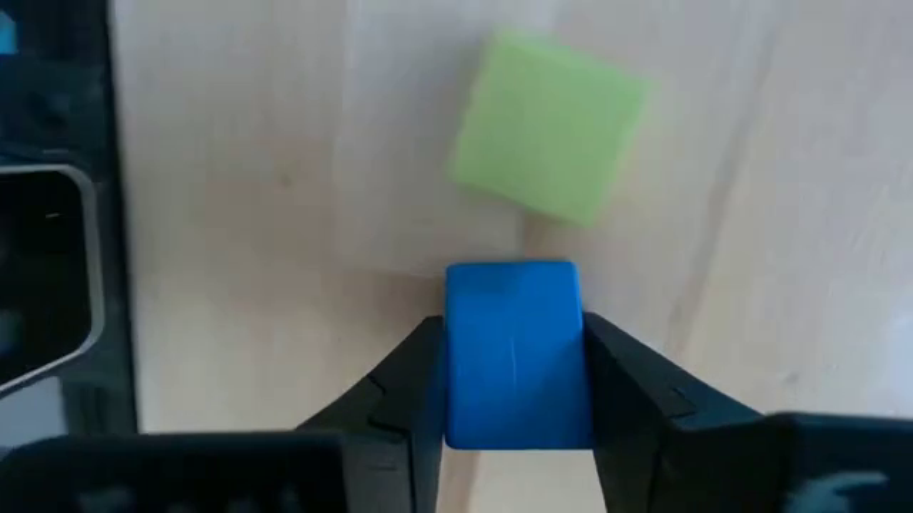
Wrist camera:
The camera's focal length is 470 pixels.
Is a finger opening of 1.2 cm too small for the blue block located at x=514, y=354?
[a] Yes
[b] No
a
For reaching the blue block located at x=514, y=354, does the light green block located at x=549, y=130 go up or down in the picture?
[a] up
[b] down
b
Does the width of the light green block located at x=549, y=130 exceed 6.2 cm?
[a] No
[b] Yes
a
